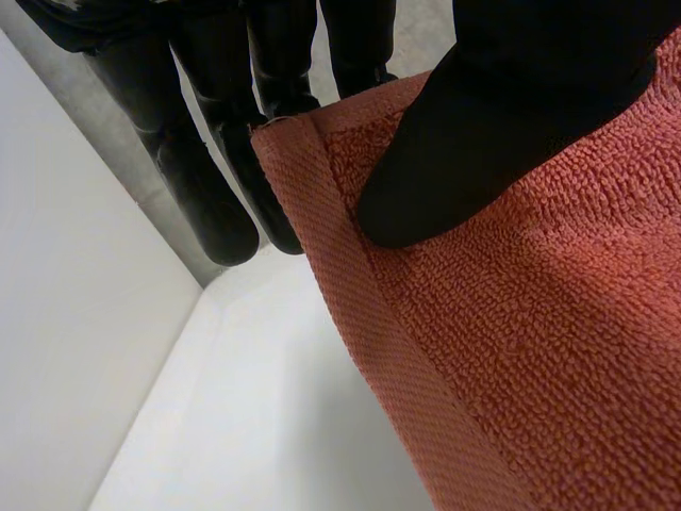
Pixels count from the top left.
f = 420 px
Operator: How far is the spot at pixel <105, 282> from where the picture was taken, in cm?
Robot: 40.2 cm.
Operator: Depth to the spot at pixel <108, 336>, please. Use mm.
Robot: 363 mm, roughly.
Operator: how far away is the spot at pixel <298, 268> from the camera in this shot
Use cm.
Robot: 43.8 cm.
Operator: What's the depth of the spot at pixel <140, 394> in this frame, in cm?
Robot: I'd estimate 35.8 cm.
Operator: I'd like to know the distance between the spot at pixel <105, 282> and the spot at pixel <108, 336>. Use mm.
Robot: They're about 64 mm apart.
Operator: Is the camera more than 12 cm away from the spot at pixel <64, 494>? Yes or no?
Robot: yes
